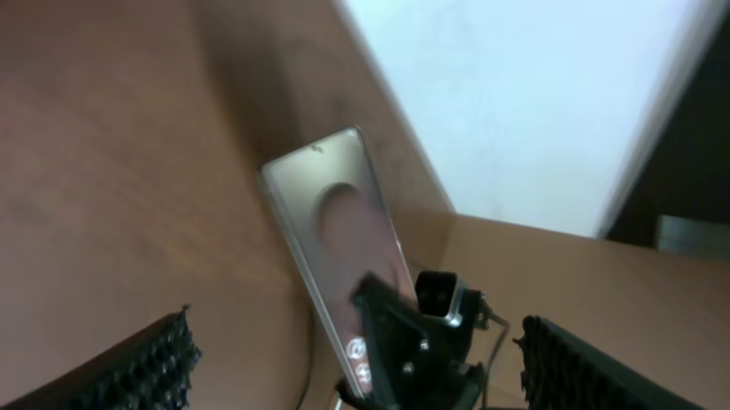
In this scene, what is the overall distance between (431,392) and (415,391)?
1.0 centimetres

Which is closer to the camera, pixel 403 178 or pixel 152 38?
pixel 152 38

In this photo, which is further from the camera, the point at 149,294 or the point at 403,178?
the point at 403,178

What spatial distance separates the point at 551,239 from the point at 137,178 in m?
0.94

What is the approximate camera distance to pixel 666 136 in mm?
520

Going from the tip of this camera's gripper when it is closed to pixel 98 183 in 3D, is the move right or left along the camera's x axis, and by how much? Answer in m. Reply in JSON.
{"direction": "left", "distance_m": 0.190}

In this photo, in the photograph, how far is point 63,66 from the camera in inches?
9.09

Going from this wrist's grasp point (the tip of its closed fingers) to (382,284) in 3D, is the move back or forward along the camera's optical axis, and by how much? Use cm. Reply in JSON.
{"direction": "forward", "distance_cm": 15.3}

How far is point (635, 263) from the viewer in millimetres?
834

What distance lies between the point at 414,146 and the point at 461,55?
11.83 inches

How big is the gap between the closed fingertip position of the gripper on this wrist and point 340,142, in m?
0.15

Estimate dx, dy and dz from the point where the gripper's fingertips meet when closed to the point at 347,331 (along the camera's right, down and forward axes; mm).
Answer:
(-12, 46, 139)

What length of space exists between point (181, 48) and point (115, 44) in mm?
52

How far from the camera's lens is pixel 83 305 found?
266 millimetres

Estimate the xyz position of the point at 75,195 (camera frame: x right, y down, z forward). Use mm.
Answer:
(-199, -7, 249)

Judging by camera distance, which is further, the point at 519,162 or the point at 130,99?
the point at 519,162

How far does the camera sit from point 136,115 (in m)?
0.28

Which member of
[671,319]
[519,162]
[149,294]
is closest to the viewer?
[149,294]

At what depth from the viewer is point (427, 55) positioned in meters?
0.51

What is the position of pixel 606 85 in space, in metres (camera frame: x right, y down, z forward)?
(0.297, -0.150, 0.458)

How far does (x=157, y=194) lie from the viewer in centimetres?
30.1

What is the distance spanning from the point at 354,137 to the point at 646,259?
0.89 metres

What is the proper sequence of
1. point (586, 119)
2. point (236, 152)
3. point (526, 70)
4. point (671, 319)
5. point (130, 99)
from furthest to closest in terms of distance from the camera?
point (671, 319) > point (586, 119) > point (526, 70) > point (236, 152) > point (130, 99)

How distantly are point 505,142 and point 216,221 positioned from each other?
0.51 m

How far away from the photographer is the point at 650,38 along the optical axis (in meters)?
0.38

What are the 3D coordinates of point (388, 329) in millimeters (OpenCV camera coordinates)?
(13, 82, 244)

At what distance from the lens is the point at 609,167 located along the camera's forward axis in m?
0.63
